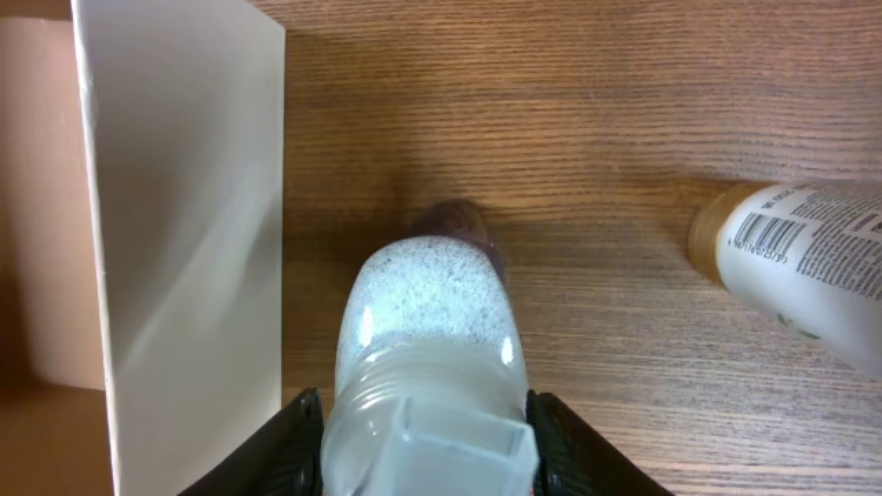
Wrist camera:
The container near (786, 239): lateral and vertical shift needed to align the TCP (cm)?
10.4 cm to the right, 1.8 cm up
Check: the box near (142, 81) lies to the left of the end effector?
Yes
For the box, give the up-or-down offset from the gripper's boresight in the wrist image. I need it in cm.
6.3 cm up
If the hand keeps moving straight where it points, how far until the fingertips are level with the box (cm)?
About 4.2 cm
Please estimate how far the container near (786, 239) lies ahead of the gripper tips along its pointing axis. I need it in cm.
About 5.0 cm
